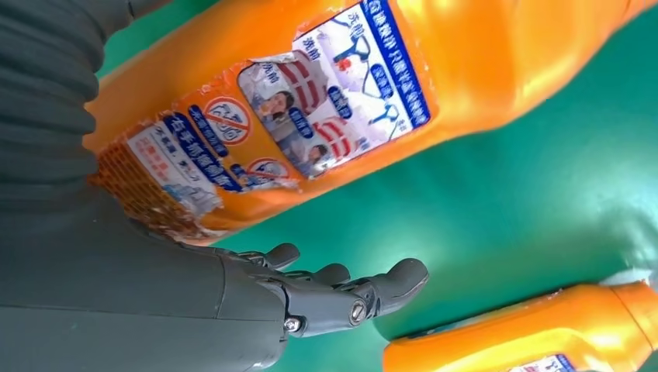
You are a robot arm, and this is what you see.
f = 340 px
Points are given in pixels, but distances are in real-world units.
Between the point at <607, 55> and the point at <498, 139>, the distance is 5 centimetres.
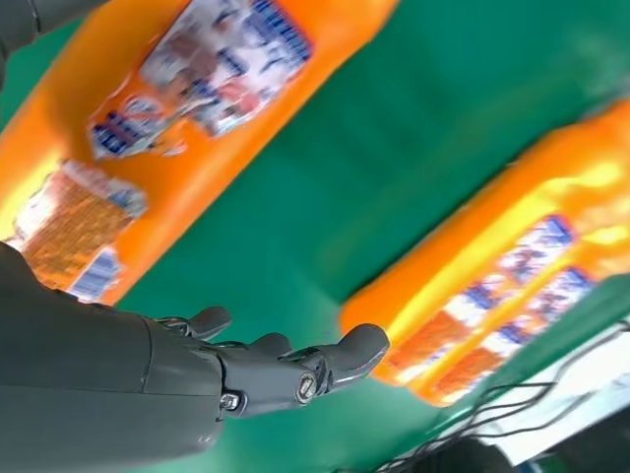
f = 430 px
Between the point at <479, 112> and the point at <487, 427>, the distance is 55 centimetres.
